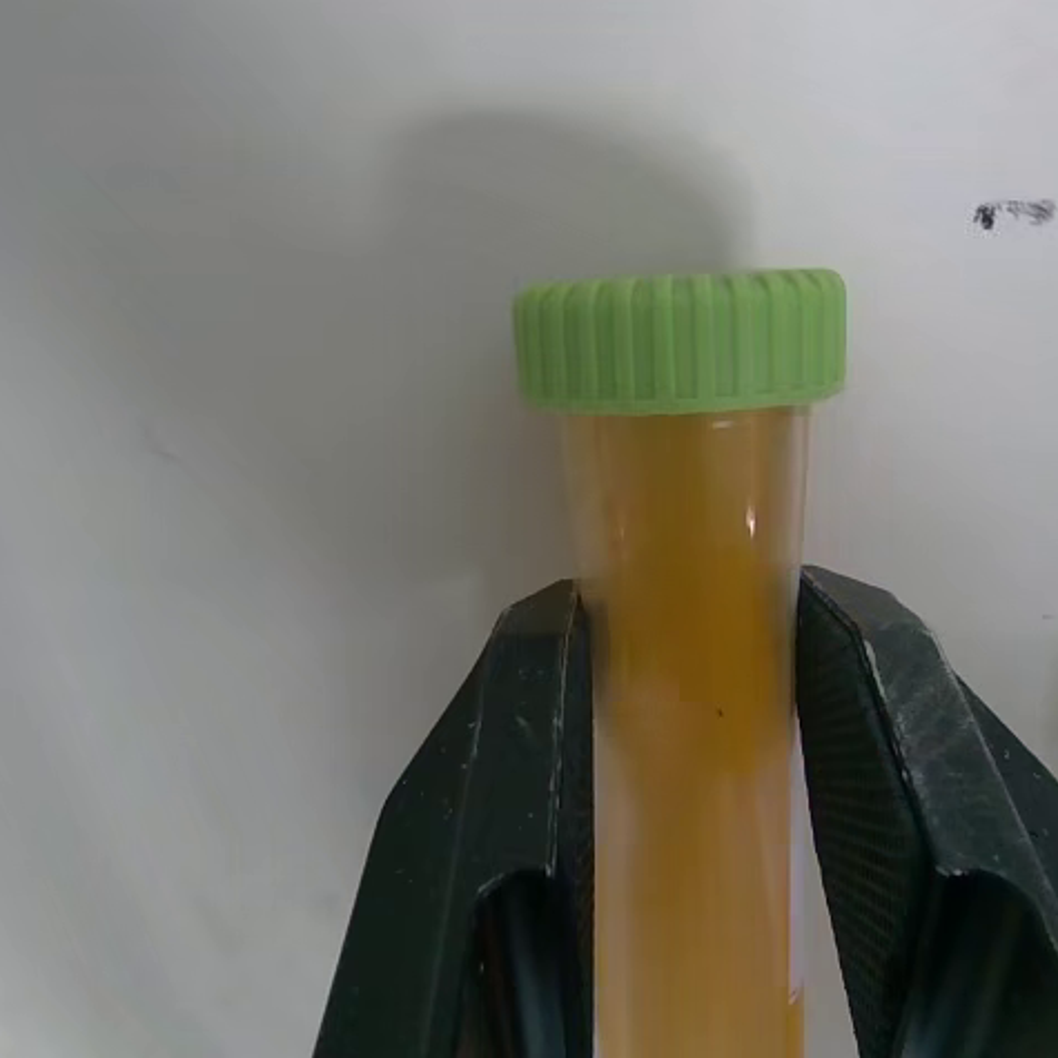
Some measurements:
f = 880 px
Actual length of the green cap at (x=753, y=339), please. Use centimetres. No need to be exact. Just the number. 3
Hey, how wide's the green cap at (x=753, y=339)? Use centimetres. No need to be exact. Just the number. 1
